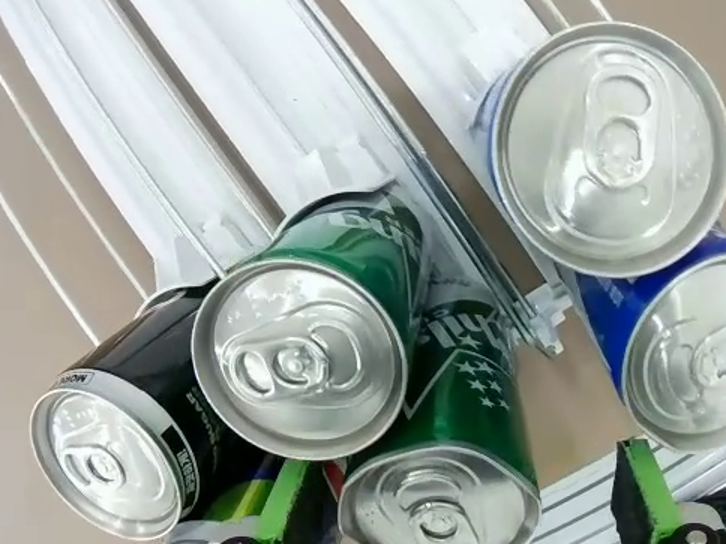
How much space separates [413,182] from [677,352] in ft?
0.497

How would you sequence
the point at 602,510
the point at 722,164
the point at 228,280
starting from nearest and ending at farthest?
the point at 722,164
the point at 228,280
the point at 602,510

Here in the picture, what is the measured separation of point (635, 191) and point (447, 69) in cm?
14.4

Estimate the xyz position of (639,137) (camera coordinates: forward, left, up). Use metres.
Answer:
(0.095, -0.054, 0.027)

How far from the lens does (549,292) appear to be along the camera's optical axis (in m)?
0.246

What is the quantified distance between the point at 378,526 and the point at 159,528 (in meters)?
0.064

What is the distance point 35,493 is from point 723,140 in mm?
487

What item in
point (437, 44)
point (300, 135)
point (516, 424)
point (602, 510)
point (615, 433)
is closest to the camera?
point (516, 424)

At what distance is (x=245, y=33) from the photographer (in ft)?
0.758

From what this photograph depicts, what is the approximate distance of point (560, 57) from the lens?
0.313 ft

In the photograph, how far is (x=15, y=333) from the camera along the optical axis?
31.6 centimetres

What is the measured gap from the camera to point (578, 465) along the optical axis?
275 millimetres

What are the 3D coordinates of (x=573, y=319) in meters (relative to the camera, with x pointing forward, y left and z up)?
(0.253, -0.103, -0.023)

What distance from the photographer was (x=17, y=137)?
10.74 inches

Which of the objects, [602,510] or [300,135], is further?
[602,510]

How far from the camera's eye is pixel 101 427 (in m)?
0.132

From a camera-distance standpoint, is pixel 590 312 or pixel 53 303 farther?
pixel 53 303

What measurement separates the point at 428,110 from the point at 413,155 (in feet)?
0.069

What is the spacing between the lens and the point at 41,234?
289mm

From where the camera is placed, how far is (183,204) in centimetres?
25.9

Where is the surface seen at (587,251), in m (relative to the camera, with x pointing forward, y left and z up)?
(0.103, -0.045, 0.004)

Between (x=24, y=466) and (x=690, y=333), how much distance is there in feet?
1.476

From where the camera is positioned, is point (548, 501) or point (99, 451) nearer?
point (99, 451)
